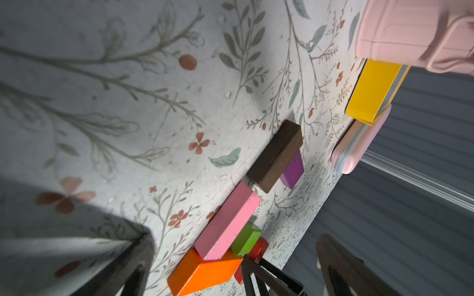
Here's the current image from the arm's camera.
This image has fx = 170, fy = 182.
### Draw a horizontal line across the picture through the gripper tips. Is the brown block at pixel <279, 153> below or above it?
The brown block at pixel <279, 153> appears above the gripper tips in the picture.

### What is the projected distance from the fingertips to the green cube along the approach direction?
Something like 4.8 centimetres.

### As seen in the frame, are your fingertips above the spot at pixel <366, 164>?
No.

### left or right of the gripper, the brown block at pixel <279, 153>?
From what I can see, right.

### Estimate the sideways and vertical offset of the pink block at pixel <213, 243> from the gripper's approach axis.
Move the gripper 1.8 centimetres left and 2.9 centimetres down.

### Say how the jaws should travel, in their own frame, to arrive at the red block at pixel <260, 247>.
The hand-frame displacement from the fingertips to the red block at pixel <260, 247> is 3.4 centimetres right, 13.3 centimetres down and 8.6 centimetres forward.

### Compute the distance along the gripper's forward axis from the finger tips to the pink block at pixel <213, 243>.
About 2.0 centimetres along the axis.

